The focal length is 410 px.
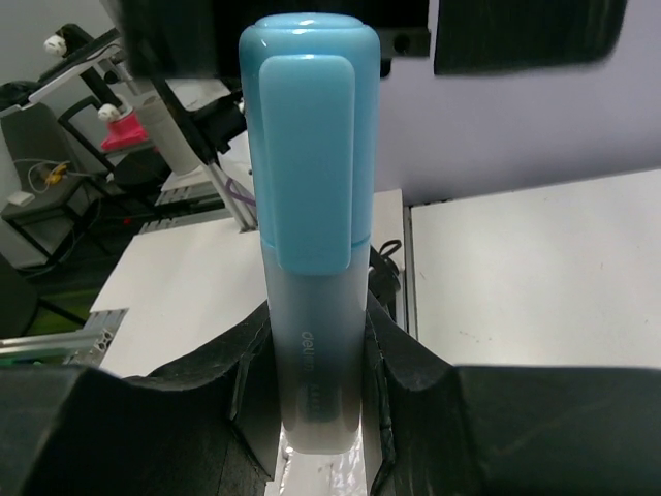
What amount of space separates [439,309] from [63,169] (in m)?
2.43

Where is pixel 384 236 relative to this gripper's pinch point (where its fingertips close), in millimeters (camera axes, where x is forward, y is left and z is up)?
(523, -80, 34)

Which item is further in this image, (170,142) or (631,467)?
(170,142)

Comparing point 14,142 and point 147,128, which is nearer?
point 147,128

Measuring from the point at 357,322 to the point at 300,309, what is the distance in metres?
0.02

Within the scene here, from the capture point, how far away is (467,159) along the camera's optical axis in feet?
2.25

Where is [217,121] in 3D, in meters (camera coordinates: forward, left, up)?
(0.465, 0.141, 0.142)

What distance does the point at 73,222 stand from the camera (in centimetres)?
248.1

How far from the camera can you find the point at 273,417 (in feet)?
0.34

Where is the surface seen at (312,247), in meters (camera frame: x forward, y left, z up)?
(0.074, 0.005, 0.000)

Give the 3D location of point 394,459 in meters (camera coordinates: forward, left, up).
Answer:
(0.063, -0.008, -0.033)

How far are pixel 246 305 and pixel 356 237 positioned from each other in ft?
1.99

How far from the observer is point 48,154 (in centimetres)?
224.8

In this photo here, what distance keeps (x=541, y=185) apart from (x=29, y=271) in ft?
9.14

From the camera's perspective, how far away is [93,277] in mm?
2250

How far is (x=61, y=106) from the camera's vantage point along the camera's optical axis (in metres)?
1.64

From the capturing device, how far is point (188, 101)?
0.45m

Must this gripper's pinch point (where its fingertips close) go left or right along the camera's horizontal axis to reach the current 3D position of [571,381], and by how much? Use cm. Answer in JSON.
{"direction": "right", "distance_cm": 2.5}

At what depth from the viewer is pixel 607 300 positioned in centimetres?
49.3

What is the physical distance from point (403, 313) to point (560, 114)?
39.0cm

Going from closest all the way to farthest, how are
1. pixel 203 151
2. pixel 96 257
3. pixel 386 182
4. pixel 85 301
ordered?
pixel 203 151 → pixel 386 182 → pixel 85 301 → pixel 96 257

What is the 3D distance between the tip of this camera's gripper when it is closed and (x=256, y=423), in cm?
6.7

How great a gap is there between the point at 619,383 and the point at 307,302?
0.191ft

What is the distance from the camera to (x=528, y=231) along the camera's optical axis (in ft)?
1.97

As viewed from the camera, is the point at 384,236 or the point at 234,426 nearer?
the point at 234,426

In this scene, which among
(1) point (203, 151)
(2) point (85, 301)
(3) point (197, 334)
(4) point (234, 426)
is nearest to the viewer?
(4) point (234, 426)

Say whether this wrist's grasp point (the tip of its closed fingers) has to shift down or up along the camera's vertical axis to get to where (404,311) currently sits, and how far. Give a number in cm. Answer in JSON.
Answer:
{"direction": "down", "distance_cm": 7.4}
